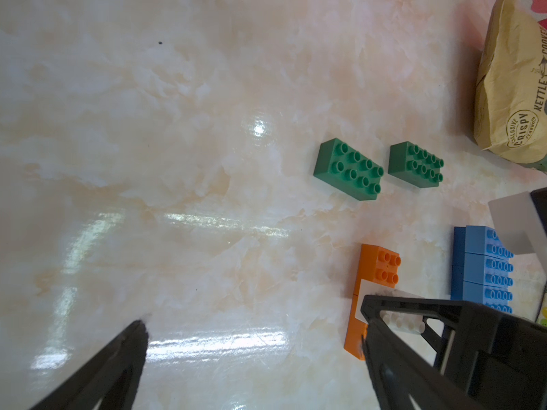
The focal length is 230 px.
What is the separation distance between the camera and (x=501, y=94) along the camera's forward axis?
30.6 cm

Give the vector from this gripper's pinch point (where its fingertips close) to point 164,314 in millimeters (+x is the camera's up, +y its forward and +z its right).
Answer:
(-20, 53, -66)

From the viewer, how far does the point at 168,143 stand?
153mm

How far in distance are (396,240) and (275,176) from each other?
0.542 ft

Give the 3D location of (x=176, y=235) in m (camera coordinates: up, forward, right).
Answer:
(-0.020, 0.154, -0.067)

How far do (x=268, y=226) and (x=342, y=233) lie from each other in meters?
0.082

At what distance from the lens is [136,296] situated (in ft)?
0.463

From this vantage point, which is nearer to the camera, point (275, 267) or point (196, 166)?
point (196, 166)

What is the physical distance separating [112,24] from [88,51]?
0.023 metres

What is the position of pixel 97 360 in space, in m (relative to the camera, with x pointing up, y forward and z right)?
(-0.045, 0.067, -0.054)

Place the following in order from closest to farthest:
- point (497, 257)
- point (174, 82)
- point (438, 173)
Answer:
point (174, 82)
point (438, 173)
point (497, 257)

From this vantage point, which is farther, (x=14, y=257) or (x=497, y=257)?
(x=497, y=257)

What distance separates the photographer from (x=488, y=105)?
0.304m

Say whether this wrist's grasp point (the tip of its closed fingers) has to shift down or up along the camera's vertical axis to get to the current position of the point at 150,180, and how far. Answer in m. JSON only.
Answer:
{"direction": "up", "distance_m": 0.064}

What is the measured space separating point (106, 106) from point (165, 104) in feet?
0.115

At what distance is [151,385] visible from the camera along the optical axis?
144mm

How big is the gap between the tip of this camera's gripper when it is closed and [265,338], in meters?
0.102

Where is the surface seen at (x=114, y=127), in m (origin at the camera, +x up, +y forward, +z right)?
(0.045, 0.137, -0.101)

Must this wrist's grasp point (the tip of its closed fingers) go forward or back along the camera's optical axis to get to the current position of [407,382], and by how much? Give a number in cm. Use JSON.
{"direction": "back", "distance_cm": 2.0}

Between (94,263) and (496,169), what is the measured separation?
0.546 meters

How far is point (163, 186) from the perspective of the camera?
0.151m

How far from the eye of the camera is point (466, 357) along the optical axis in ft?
0.502

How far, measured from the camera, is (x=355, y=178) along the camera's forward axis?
20.7 cm

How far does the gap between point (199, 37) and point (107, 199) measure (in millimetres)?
127

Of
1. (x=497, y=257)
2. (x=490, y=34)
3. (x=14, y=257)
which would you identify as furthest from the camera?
(x=490, y=34)

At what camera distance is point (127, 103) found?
141 millimetres
